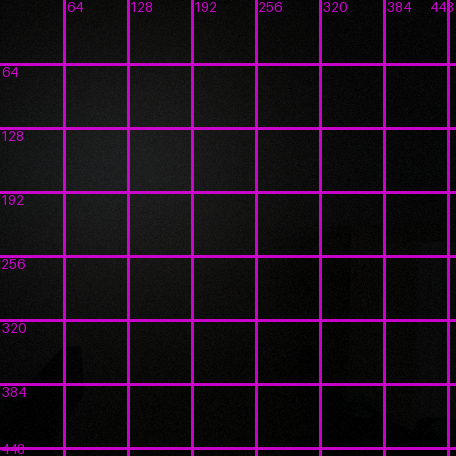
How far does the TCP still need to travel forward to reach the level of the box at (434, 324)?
261 millimetres
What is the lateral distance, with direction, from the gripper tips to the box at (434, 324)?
270 millimetres to the right
